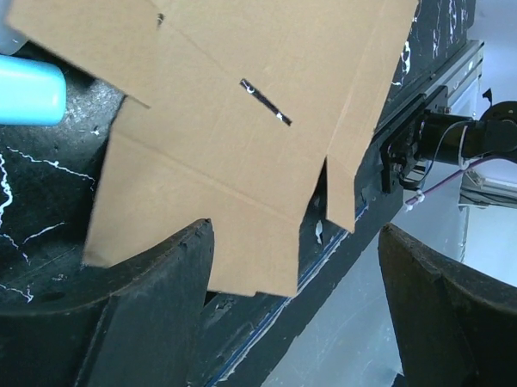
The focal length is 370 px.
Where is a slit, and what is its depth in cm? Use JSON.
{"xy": [252, 90], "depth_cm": 24.1}
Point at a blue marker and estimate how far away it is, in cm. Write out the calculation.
Location: (2, 89)
Opposite edges: (2, 124), (4, 56)
Size in pixels = √((4 − 2)² + (124 − 56)²) = 68 px
Physical size ≈ 2.3 cm
Depth = focal length × physical size / size in pixels = 370 × 2.3 / 68 = 12.5 cm
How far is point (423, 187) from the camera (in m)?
0.560
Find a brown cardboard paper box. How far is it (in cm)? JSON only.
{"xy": [230, 51], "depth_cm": 21.9}
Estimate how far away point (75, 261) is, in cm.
17.3
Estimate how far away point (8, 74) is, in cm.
12.5
